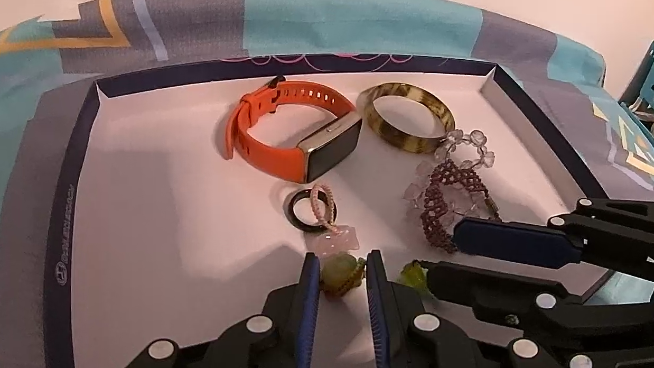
[request] How broad is the orange smartwatch in cm?
[reply] The orange smartwatch is approximately 6.5 centimetres in width.
[request] Depth reading at the orange smartwatch in cm?
[reply] The z-distance from the camera to the orange smartwatch is 14.7 centimetres.
